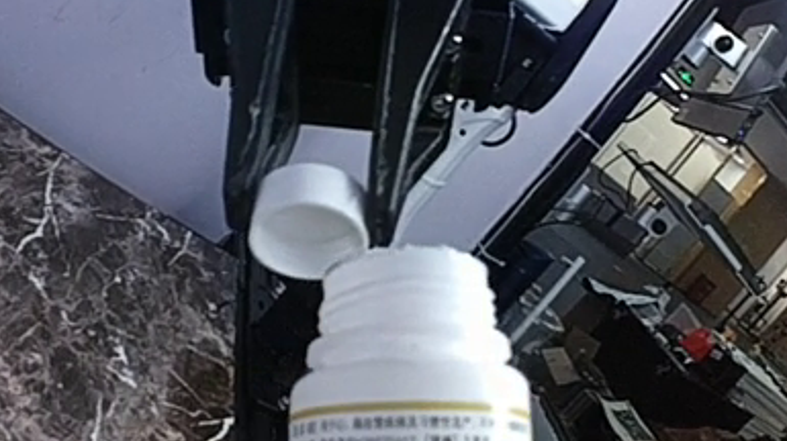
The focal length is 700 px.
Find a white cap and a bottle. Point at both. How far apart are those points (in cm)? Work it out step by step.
White cap: at (309, 225), depth ≈ 15.4 cm
Bottle: at (409, 409), depth ≈ 7.8 cm
Gap in the image plane ≈ 2.4 cm
Depth gap = 15.4 - 7.8 = 7.6 cm
Total distance = sqrt(gap in the image plane^2 + depth gap^2) = sqrt(2.4^2 + 7.6^2) = 8.0 cm
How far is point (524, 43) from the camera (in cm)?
55.0
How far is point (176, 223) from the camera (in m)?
0.759
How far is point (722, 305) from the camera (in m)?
4.548
